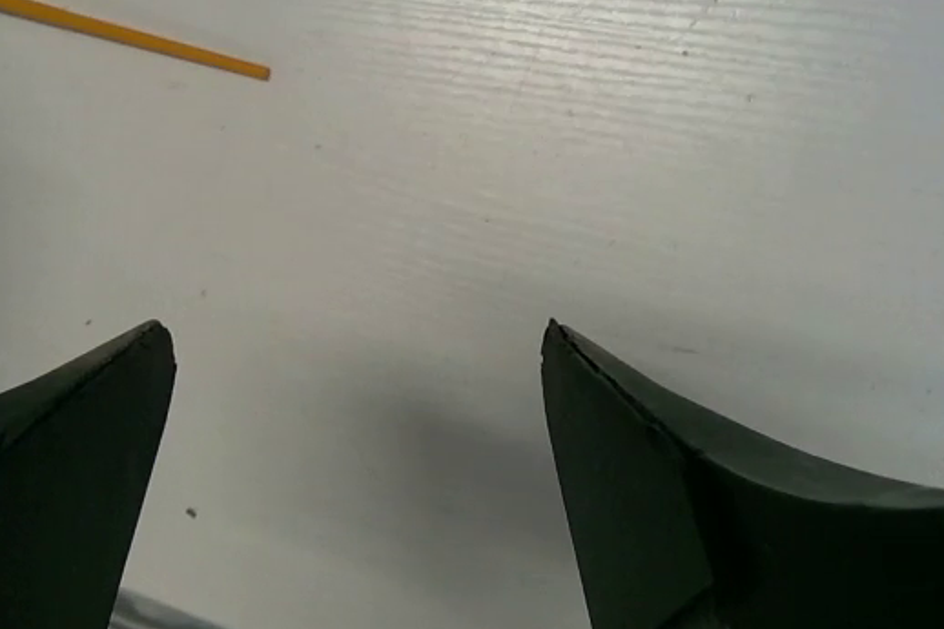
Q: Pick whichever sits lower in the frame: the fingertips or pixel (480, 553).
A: Pixel (480, 553).
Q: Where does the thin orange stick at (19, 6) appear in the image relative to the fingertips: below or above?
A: Above.
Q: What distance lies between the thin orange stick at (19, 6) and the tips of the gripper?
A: 21.5 centimetres.
